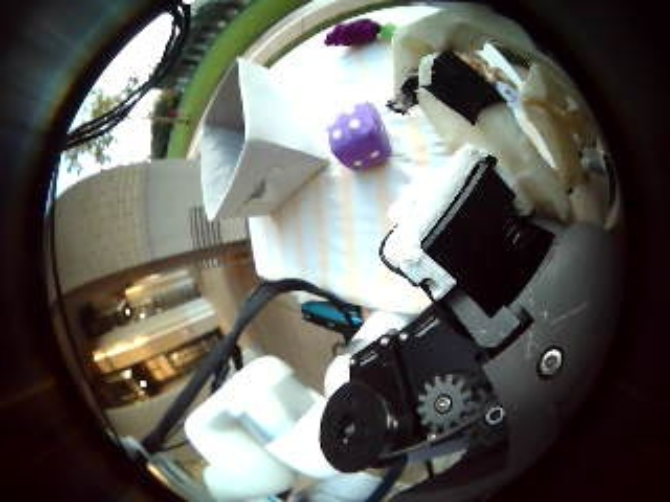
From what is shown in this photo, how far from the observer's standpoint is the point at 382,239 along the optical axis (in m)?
0.249

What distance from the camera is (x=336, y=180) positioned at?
274mm

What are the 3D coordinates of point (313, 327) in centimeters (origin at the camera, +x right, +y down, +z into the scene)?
(-22.5, 87.9, 161.4)

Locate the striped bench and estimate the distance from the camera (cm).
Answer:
[313, 226], 32.3 cm

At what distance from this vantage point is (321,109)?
0.258 m

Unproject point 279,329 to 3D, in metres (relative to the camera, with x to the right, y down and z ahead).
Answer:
(-0.784, 1.196, 2.075)

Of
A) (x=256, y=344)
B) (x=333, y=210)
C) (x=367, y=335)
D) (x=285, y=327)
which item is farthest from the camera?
(x=256, y=344)

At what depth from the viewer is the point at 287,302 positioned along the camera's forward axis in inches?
70.08

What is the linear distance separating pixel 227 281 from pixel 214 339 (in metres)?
3.278

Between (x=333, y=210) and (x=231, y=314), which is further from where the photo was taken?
(x=231, y=314)

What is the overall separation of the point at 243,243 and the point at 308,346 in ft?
4.684

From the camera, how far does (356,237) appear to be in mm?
273

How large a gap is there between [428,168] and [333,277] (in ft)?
0.832

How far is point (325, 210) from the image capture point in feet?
0.980

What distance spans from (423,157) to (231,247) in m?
1.672

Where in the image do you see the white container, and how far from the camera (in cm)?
(252,147), 16.0 cm

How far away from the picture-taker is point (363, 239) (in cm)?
26.7

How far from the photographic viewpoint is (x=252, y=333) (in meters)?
2.851

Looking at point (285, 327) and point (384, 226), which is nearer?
point (384, 226)
